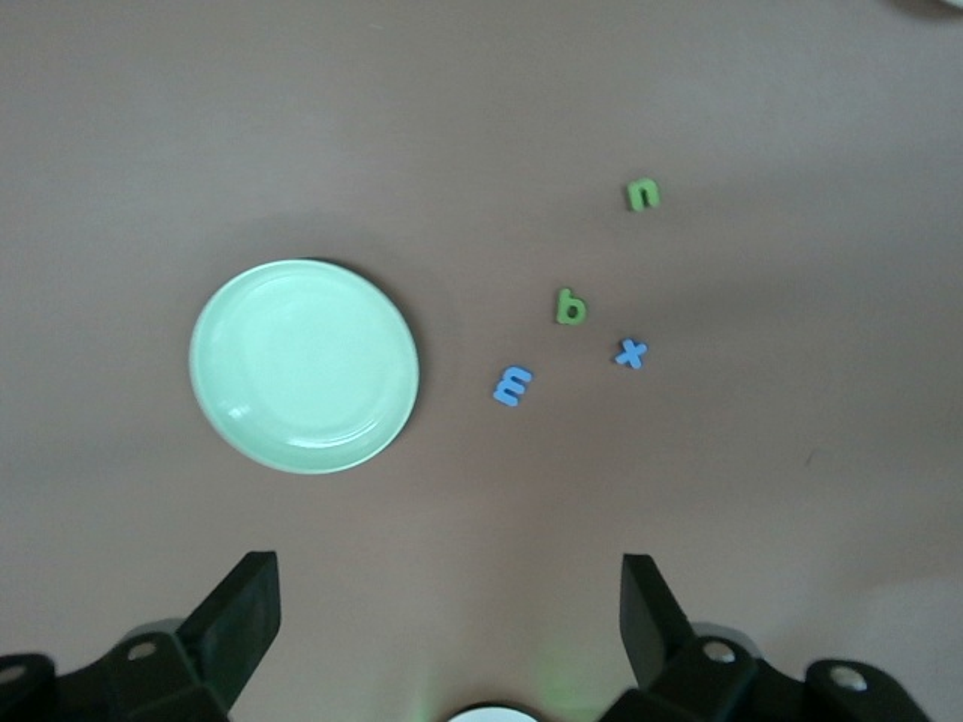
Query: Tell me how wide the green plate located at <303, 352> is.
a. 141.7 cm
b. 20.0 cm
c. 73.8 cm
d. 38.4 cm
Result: b. 20.0 cm
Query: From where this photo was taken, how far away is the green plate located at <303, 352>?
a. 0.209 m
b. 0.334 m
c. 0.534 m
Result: c. 0.534 m
